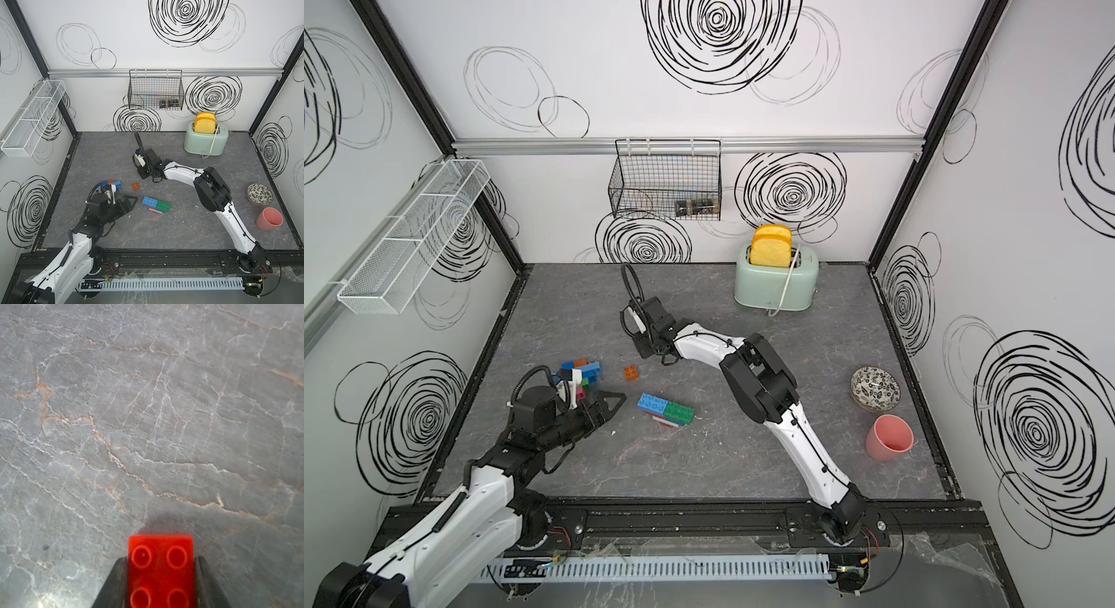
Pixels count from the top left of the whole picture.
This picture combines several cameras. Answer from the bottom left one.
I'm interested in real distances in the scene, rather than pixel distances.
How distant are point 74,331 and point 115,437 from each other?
0.327 feet

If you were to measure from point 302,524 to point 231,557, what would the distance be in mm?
43

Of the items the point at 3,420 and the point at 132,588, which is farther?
the point at 3,420

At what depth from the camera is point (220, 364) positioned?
0.14 meters

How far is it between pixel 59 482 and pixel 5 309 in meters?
0.17

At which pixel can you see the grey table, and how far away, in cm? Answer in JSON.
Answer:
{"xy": [187, 406], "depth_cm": 13.1}

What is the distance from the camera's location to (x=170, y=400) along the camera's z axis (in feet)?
0.44

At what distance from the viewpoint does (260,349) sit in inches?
5.30

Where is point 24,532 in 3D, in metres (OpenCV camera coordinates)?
(-0.080, 0.045, 0.124)

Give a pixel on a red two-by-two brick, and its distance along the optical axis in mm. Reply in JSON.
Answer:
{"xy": [161, 576], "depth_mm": 85}

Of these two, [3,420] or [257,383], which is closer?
[257,383]

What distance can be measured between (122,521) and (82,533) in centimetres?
2.6

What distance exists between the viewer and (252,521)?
10.6cm

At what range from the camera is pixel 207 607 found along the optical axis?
6.5 centimetres

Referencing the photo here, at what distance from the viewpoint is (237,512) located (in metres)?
0.11

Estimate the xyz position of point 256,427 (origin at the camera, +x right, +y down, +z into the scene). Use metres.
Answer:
(0.067, -0.017, 0.120)

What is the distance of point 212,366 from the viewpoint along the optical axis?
5.38 inches

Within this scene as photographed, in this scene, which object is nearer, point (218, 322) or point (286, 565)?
point (286, 565)

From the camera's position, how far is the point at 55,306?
0.18m
